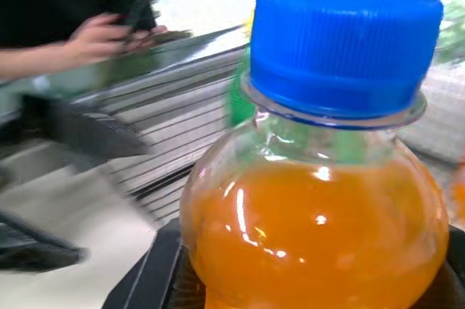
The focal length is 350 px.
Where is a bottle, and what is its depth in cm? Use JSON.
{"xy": [313, 240], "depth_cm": 6.1}
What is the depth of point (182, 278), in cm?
6.9
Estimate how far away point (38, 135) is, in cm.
18.5
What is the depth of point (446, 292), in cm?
6.8
